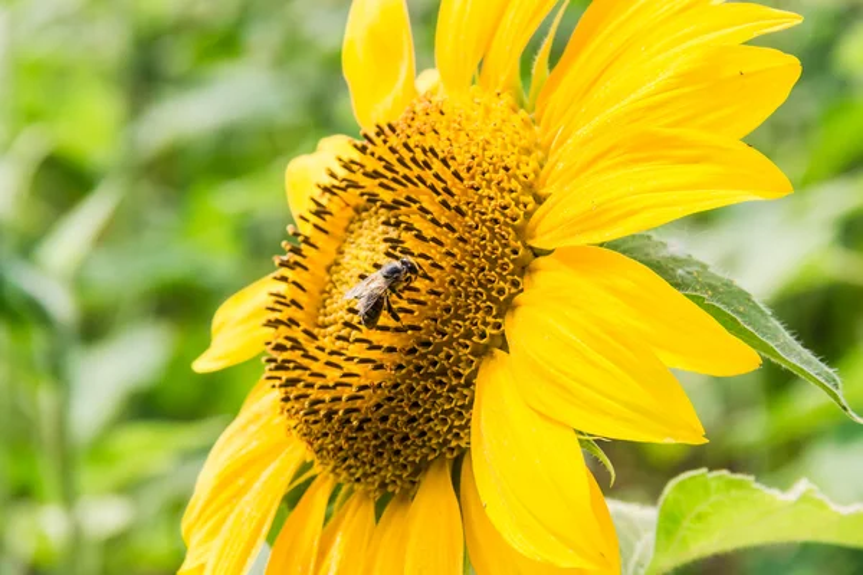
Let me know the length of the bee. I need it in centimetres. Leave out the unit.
1.5
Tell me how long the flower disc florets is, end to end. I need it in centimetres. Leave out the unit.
7.9
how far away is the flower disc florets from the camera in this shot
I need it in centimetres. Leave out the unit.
30.4
